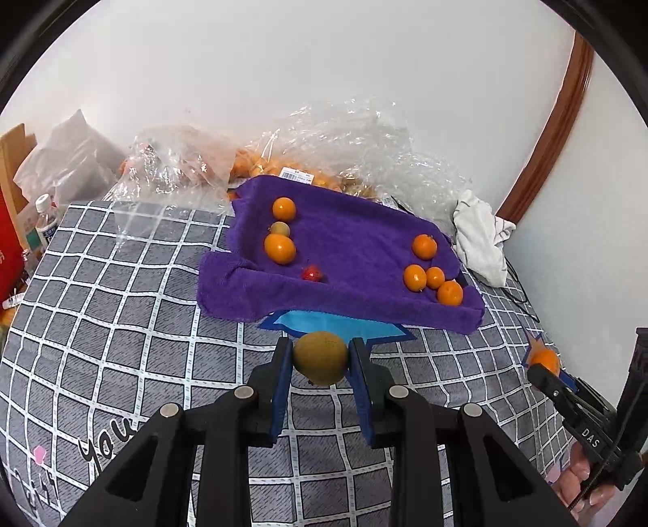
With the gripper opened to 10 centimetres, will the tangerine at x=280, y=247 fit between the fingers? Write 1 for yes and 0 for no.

1

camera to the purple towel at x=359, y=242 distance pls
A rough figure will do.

36 centimetres

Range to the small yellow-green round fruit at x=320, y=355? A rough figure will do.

11 centimetres

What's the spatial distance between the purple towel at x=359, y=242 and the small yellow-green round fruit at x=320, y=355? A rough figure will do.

28 centimetres

